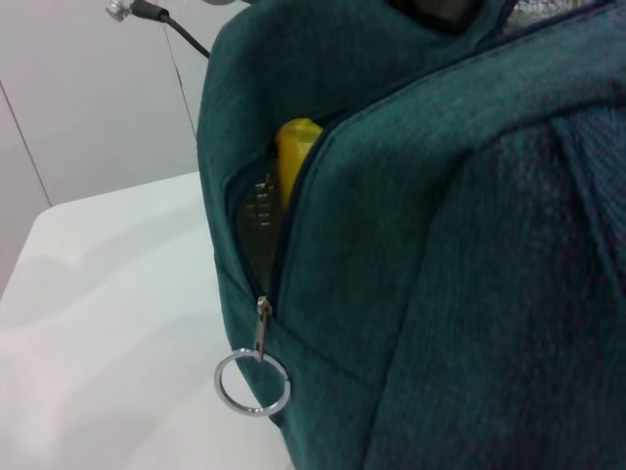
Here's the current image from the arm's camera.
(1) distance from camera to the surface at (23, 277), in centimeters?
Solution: approximately 50.0 cm
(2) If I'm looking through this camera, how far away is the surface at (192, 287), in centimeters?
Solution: approximately 45.2 cm
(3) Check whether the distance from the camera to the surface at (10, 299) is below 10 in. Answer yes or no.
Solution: no
